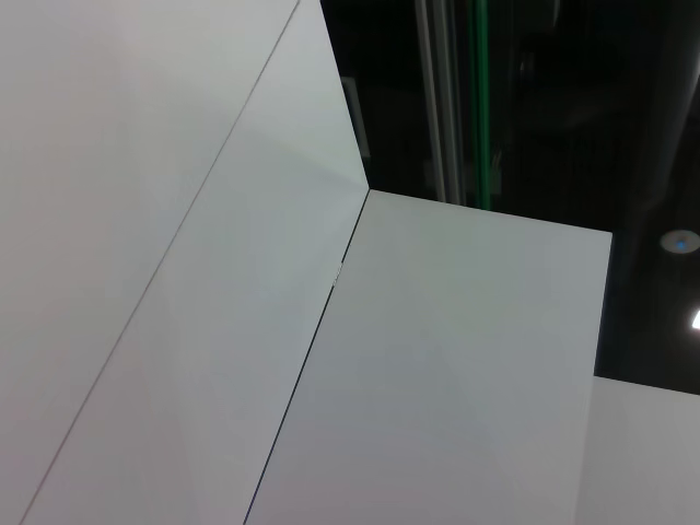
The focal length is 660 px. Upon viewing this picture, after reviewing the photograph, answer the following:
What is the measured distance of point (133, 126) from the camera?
54.1cm

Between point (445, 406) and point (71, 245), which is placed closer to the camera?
point (71, 245)

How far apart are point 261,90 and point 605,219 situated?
10.358 feet

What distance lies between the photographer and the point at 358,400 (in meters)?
0.921

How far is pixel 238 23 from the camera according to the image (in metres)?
0.672

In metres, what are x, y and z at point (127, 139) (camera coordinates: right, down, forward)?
(-0.172, -0.101, 0.535)

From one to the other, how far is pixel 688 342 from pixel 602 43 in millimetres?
2369

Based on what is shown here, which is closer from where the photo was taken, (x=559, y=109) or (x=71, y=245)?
(x=71, y=245)

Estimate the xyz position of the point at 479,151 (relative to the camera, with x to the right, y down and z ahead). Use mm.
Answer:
(595, -499, 2909)

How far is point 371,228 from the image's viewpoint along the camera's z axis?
42.51 inches

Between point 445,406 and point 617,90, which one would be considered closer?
point 445,406

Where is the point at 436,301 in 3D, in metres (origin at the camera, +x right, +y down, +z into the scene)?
(0.141, 0.053, 0.997)

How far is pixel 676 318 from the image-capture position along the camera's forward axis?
4310 mm

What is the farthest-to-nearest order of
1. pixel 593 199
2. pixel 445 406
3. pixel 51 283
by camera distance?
pixel 593 199, pixel 445 406, pixel 51 283

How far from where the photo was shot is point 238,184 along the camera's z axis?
0.711 m

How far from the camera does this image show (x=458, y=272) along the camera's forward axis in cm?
102.1

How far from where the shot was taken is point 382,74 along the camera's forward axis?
113.85 inches

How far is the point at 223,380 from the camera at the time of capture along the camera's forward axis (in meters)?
0.738

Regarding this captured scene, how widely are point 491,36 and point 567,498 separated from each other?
6.922ft

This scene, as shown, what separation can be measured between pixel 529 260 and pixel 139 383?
0.644m

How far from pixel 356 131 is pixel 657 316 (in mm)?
2497

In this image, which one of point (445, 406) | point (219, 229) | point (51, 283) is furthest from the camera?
point (445, 406)

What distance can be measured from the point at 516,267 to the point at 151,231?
2.023 ft
